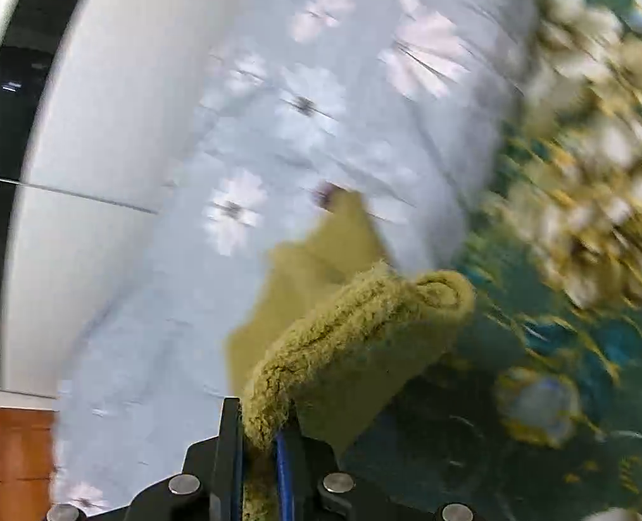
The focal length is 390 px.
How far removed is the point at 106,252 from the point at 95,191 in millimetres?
289

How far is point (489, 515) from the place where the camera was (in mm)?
304

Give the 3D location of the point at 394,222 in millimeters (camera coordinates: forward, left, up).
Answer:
(428, -83, 43)

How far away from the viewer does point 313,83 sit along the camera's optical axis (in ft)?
2.17

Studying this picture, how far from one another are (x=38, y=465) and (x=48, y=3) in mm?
1855

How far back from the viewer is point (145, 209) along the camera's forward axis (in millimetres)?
1552

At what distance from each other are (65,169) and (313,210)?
50.32 inches

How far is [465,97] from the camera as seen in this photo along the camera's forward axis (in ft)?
1.23

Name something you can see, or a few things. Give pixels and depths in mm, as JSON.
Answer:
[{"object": "wooden cabinet", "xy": [13, 475], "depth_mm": 952}]

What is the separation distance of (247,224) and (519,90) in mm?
554

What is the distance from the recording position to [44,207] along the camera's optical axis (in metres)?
1.30

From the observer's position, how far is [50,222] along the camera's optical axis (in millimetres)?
1341

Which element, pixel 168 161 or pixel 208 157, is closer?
pixel 208 157

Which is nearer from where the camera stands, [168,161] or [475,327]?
[475,327]

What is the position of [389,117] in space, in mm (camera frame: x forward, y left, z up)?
(445, -87, 173)

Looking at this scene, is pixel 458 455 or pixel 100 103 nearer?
pixel 458 455

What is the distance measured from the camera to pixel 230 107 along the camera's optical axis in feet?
3.13

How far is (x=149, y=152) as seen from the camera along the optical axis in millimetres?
1461
